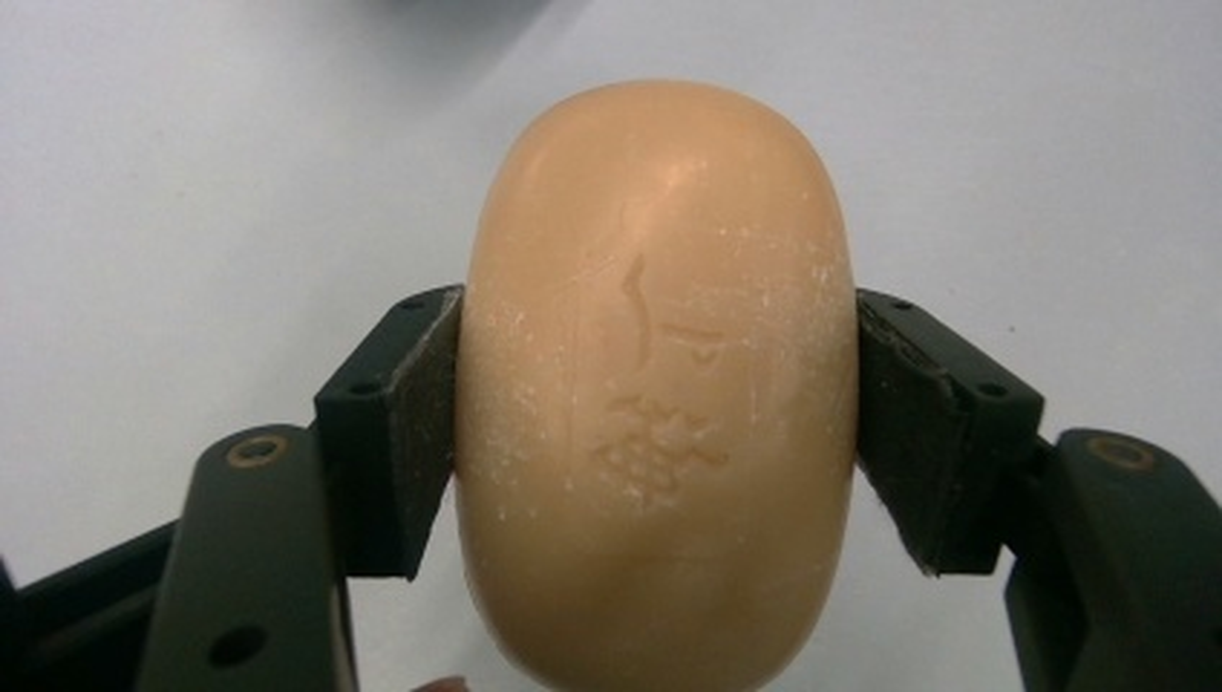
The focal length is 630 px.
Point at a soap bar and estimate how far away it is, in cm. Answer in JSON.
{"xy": [655, 410], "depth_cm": 8.0}
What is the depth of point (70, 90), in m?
0.196
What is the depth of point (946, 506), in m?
0.077
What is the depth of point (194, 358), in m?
0.182
